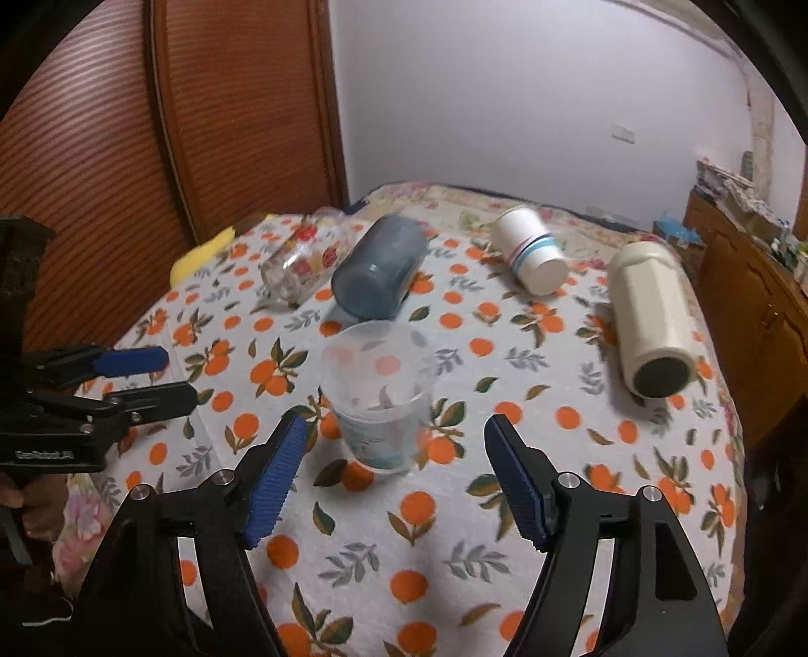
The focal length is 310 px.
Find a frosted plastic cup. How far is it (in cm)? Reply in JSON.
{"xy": [377, 366], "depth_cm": 14.9}
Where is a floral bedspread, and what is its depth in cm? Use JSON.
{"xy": [419, 562], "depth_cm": 14.3}
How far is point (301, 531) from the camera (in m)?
0.156
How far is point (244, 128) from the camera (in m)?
0.721
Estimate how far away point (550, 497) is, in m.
0.067
